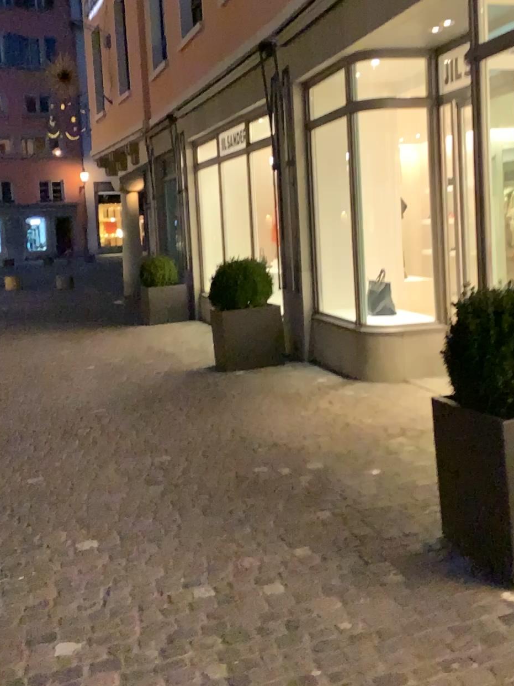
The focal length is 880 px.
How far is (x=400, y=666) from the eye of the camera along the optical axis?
8.79 feet

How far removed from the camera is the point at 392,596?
3.16 meters

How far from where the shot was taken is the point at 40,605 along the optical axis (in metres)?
3.41

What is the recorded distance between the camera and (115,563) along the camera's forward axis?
12.2 ft

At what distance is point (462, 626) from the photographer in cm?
289

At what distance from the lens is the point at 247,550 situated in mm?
3719

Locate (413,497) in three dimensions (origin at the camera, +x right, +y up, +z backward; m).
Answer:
(0.73, -0.72, -4.14)

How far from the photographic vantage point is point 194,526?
13.4ft

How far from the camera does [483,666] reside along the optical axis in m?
2.61

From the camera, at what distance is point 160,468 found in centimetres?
507
